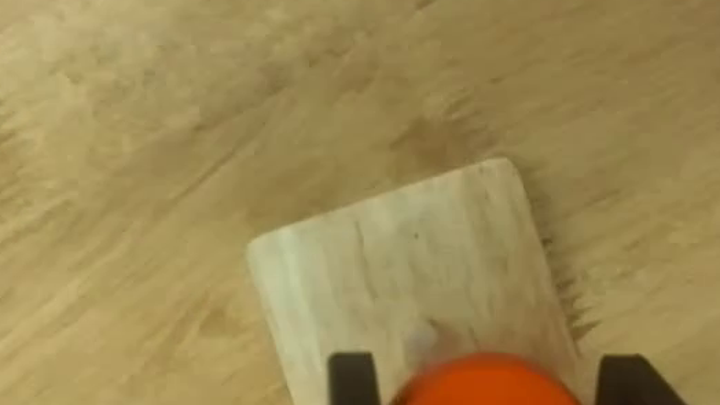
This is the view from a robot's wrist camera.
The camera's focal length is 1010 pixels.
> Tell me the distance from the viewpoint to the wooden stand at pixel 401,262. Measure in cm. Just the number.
17.7
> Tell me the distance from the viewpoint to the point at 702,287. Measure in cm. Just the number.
20.4
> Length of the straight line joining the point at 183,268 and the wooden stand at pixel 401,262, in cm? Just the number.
5.0
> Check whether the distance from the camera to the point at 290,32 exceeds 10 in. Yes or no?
No.
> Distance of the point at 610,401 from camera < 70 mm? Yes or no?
No.
